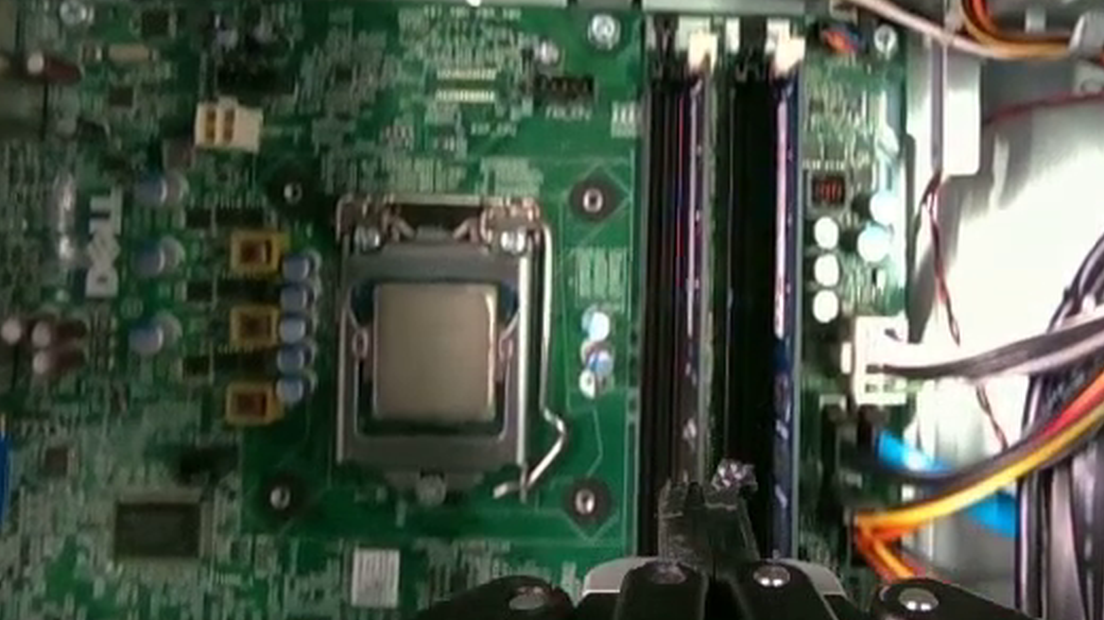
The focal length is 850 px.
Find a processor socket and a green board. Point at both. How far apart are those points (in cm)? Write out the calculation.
Processor socket: pixel (436, 357), depth ≈ 20.4 cm
Green board: pixel (400, 92), depth ≈ 21.3 cm
Difference across the image ≈ 6.6 cm
Depth difference = 21.3 - 20.4 = 0.9 cm
Total distance = √(difference across the image² + depth difference²) = √(6.6² + 0.9²) = 6.7 cm
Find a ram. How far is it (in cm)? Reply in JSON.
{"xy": [756, 281], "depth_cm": 20.5}
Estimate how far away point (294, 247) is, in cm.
20.9
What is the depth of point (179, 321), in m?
0.207
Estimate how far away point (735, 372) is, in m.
0.206
